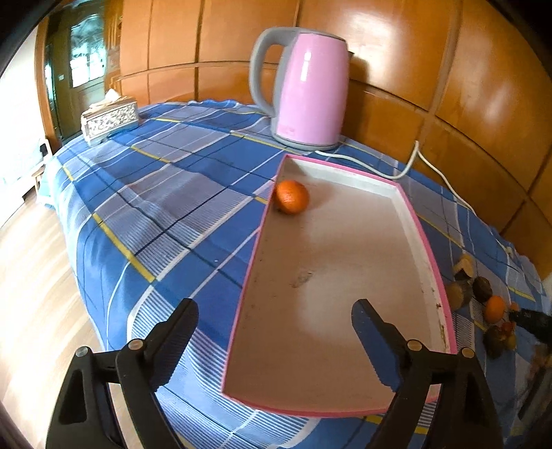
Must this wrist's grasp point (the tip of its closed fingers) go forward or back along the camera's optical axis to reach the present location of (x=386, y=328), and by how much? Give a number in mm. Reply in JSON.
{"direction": "back", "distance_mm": 51}

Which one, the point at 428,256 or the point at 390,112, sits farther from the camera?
the point at 390,112

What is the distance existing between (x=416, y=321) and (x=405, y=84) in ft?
1.65

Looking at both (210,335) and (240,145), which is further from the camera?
(240,145)

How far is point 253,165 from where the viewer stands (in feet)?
1.04

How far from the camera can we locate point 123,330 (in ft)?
0.49

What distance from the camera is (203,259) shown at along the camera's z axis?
187 mm

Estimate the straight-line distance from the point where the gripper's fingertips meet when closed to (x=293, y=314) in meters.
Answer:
0.04

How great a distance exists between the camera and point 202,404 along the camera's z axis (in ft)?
0.40

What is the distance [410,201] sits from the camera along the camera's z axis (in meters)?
0.32

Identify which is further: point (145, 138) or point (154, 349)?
point (145, 138)

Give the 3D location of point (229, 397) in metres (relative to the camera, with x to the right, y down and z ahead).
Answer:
(-0.024, 0.085, 0.090)

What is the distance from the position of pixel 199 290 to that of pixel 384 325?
0.458 feet

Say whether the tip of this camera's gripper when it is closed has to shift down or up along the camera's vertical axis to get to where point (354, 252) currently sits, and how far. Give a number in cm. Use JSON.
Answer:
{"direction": "up", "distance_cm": 2.2}

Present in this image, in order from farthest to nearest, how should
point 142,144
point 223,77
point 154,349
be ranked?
point 223,77
point 142,144
point 154,349

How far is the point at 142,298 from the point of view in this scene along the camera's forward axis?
0.16m

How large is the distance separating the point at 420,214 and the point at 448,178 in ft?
0.82

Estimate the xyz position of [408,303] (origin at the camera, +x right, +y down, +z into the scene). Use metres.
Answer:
(0.136, 0.064, 0.177)

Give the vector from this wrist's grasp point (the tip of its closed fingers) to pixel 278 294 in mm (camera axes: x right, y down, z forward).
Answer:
(4, 10, 43)

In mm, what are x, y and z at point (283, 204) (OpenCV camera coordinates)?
(10, -38, 223)

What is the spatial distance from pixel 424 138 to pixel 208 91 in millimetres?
708

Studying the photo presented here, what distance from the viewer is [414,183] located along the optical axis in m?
0.38

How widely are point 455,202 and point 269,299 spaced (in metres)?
0.49

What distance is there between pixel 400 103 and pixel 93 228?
0.64 meters

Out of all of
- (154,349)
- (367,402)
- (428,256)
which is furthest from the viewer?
(428,256)

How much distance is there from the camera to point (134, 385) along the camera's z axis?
44 mm

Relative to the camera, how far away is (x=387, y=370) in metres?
0.06
